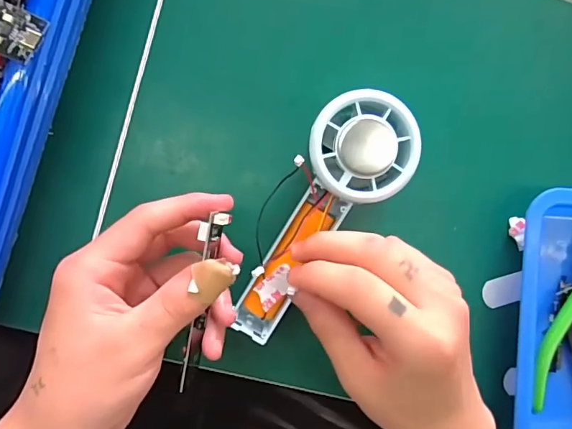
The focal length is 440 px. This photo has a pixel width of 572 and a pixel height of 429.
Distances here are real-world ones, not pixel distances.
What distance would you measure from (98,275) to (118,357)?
1.54 inches

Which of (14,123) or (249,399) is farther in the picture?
(249,399)

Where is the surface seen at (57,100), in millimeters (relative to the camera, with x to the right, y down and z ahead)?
(-123, -62, 251)

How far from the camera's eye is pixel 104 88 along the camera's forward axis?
0.27 meters

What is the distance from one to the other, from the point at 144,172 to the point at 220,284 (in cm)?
10.9

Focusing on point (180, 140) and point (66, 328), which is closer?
point (66, 328)

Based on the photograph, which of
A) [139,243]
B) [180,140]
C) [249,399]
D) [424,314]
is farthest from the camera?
[249,399]

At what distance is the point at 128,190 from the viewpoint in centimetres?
28.2

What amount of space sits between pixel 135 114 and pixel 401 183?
167mm

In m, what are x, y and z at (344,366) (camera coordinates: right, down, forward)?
(0.029, 0.075, 0.219)

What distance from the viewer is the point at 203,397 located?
1.111ft

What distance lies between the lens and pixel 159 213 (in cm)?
22.1

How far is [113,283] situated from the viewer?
22.0cm

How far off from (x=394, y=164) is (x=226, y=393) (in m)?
0.22

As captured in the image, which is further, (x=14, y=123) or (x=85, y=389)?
(x=14, y=123)

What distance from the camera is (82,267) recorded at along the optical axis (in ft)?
0.71

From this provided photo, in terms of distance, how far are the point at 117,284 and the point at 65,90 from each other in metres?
0.12

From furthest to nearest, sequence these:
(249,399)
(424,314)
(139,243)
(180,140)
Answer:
(249,399) → (180,140) → (139,243) → (424,314)

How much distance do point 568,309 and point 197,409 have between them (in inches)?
10.65

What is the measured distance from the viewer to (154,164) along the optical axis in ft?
0.92

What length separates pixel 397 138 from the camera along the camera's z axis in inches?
8.86

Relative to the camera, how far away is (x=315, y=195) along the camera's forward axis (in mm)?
247

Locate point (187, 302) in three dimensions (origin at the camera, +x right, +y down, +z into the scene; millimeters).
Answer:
(-44, 40, 207)
